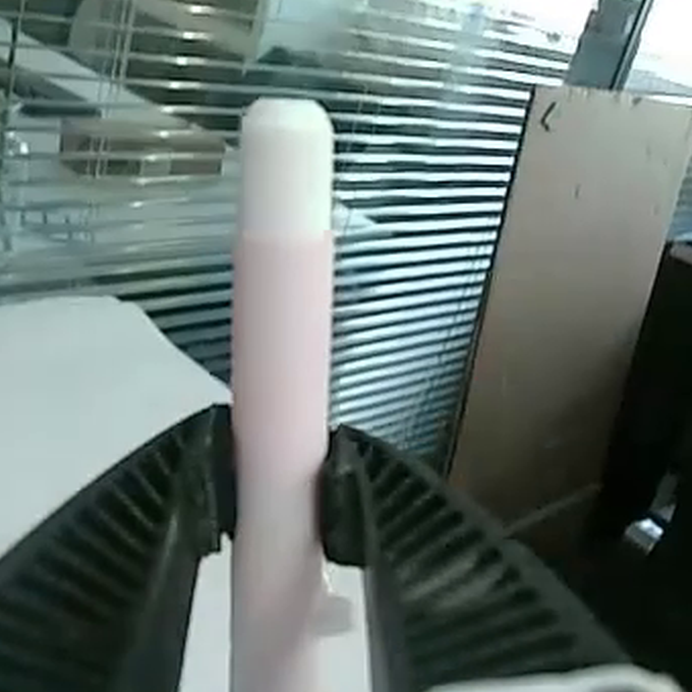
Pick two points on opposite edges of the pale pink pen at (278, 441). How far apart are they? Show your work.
True size ≈ 1.3 cm
Opposite edges: (234, 440), (326, 443)
Apparent size = √((326 − 234)² + (443 − 440)²) = 92 px
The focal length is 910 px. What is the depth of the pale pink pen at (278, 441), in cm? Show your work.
Distance from the camera = focal length × true size ÷ apparent size = 910 × 1.3 ÷ 92 = 12.9 cm
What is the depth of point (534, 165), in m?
1.158
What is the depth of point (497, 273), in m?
1.190
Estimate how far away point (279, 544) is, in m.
0.132
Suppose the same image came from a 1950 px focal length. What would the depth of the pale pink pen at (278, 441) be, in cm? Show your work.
Distance from the camera = focal length × true size ÷ apparent size = 1950 × 1.3 ÷ 92 = 27.6 cm
